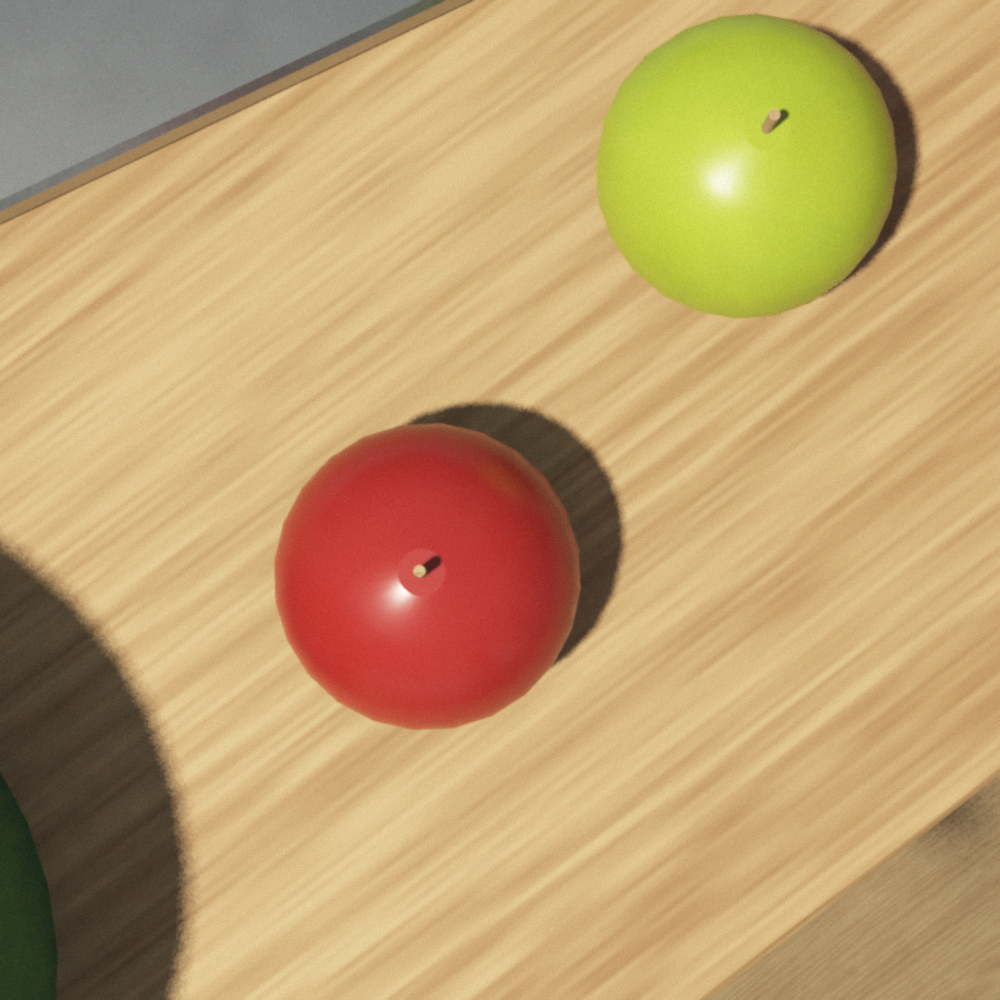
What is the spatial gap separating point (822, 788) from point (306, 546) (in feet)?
0.494

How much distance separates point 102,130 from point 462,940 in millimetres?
226

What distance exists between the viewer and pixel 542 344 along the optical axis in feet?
1.409

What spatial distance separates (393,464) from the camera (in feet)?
1.210

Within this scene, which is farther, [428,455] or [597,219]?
[597,219]

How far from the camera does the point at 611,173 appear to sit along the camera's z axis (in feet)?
1.266

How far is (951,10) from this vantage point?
436 millimetres

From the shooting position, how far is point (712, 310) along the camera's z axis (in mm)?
396

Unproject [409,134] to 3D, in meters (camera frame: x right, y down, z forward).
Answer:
(-0.024, -0.096, 0.433)

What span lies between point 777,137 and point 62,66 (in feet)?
0.608

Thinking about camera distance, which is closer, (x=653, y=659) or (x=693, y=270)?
(x=693, y=270)

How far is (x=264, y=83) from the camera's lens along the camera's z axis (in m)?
0.424

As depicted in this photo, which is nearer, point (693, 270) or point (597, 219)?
point (693, 270)

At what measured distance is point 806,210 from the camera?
1.212ft

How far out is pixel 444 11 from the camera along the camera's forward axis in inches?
17.04

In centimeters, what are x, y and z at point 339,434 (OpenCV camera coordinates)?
(-4.2, -1.7, 42.8)

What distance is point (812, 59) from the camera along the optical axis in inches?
14.66

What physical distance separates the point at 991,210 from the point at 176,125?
0.213m

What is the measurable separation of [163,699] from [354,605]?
3.44 inches

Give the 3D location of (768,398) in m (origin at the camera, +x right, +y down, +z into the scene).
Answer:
(0.070, -0.026, 0.429)

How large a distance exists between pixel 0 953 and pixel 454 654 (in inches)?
4.87
